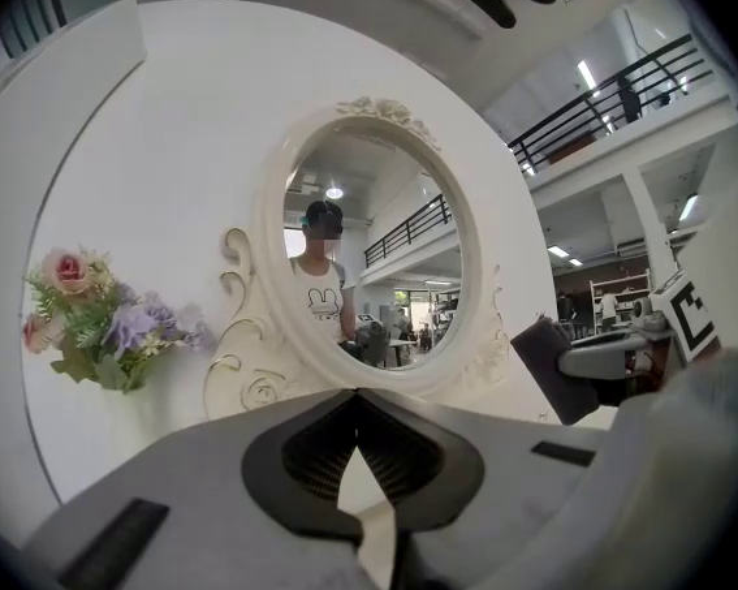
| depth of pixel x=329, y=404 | 9 centimetres |
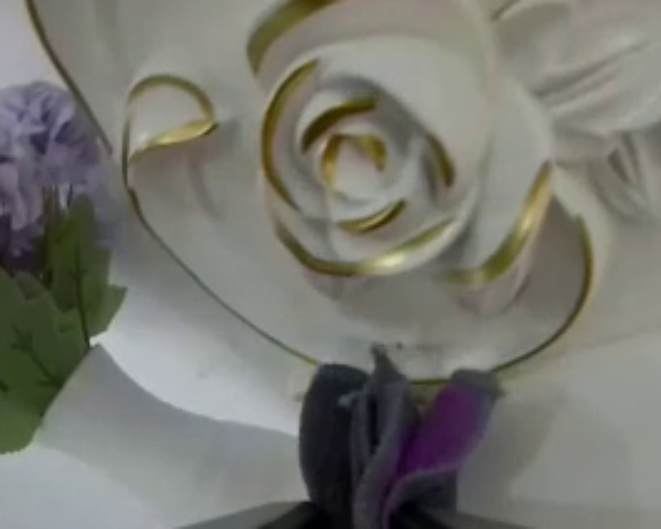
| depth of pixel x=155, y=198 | 11 centimetres |
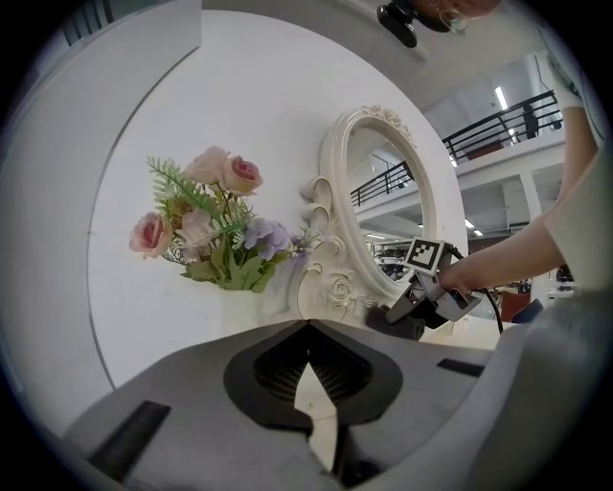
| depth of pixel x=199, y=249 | 12 centimetres |
